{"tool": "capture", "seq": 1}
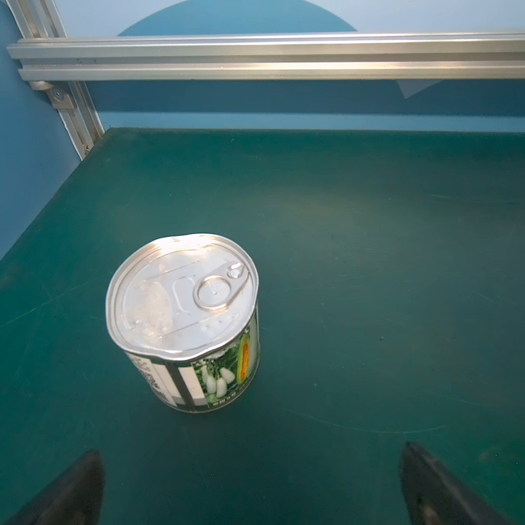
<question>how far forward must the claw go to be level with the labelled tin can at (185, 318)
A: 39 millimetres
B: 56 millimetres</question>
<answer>B</answer>
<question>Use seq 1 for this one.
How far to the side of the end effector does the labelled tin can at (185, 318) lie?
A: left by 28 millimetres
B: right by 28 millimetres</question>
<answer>A</answer>
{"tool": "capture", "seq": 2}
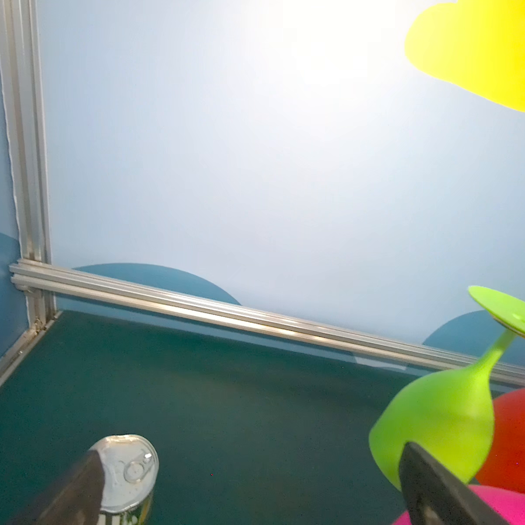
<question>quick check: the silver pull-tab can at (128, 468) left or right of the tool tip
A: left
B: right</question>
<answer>A</answer>
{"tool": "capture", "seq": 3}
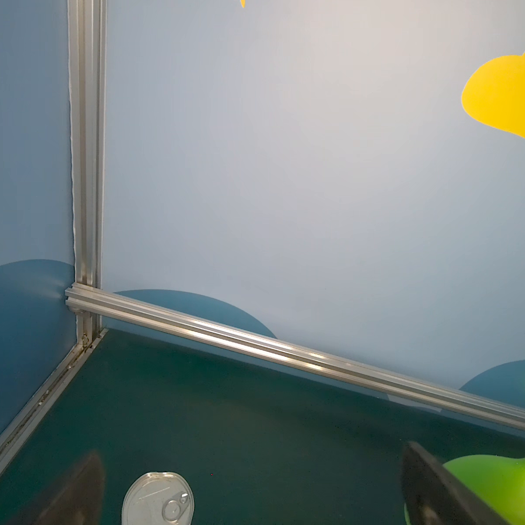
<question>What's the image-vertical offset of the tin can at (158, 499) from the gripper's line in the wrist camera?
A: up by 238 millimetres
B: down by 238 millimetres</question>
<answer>B</answer>
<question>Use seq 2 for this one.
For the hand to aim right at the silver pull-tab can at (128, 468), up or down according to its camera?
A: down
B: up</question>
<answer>A</answer>
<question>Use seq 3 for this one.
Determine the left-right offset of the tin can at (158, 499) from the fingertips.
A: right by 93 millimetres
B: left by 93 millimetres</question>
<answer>B</answer>
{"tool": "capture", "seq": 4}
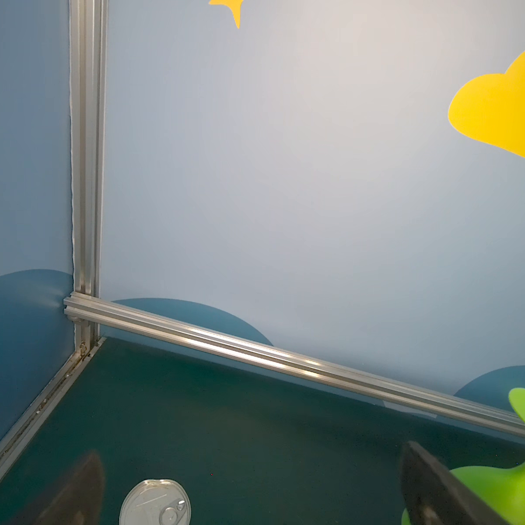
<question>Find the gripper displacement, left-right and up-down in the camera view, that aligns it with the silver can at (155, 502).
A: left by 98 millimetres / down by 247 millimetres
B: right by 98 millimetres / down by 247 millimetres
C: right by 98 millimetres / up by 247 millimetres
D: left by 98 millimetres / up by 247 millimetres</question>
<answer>A</answer>
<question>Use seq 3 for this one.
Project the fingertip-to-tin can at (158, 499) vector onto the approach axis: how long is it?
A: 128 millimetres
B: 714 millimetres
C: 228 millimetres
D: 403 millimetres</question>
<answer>A</answer>
